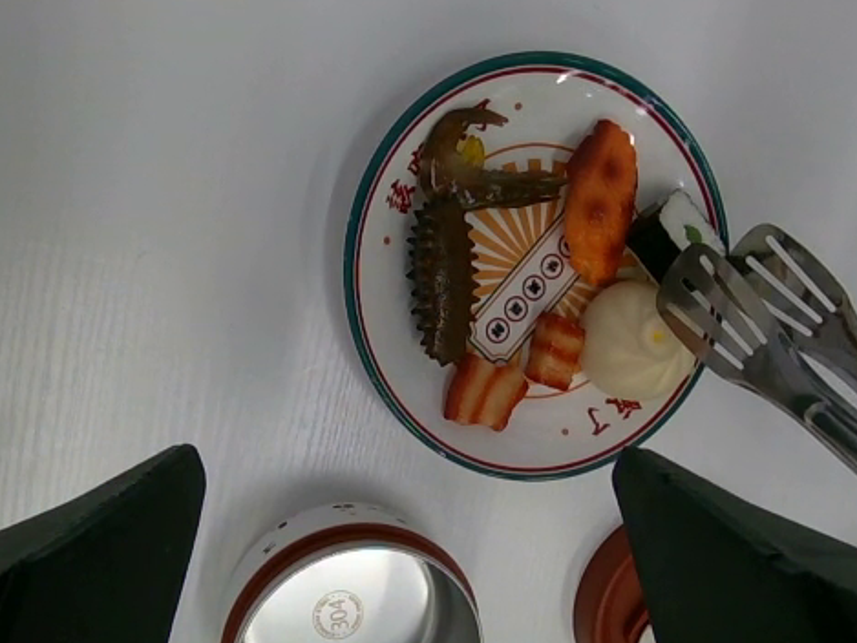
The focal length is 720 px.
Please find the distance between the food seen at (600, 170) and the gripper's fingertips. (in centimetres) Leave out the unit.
23.3

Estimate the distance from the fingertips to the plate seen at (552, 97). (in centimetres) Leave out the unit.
24.2

